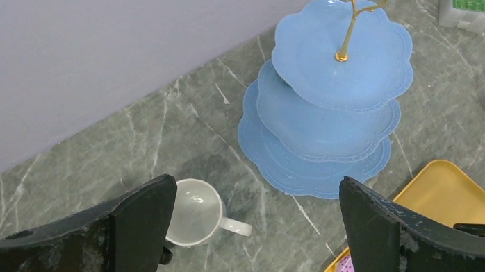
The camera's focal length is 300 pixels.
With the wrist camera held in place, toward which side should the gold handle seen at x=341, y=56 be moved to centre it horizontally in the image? Left.
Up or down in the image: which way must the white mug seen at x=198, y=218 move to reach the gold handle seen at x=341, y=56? Up.
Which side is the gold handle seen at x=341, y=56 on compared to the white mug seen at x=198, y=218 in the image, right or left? Right.
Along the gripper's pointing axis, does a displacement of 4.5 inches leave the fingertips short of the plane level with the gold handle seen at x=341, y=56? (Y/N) Y.
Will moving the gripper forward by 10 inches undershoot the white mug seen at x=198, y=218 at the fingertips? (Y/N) N.
